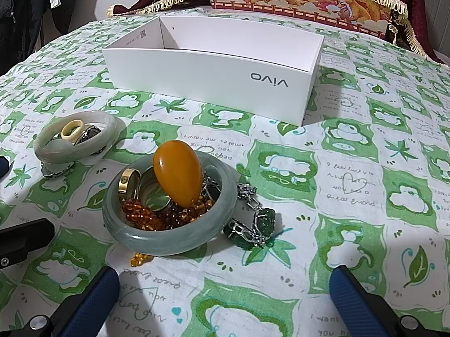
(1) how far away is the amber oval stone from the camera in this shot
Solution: 11.4 cm
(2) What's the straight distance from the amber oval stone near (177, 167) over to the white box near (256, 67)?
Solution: 9.3 cm
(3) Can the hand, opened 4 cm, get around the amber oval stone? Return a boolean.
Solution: true
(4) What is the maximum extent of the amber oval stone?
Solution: 3.3 cm
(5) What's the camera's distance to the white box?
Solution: 15.1 cm
